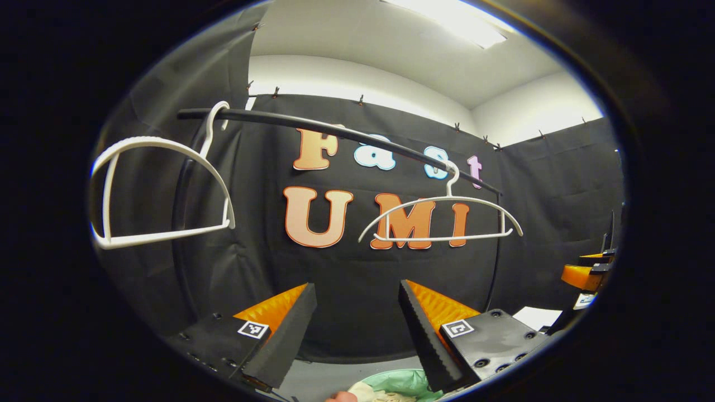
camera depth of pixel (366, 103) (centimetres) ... 94.1
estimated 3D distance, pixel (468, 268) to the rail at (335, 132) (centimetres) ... 113.4
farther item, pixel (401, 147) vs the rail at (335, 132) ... pixel (401, 147)
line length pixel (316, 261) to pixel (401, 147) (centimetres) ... 71.4
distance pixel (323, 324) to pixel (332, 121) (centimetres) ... 127.4
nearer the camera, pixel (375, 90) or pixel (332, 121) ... pixel (332, 121)
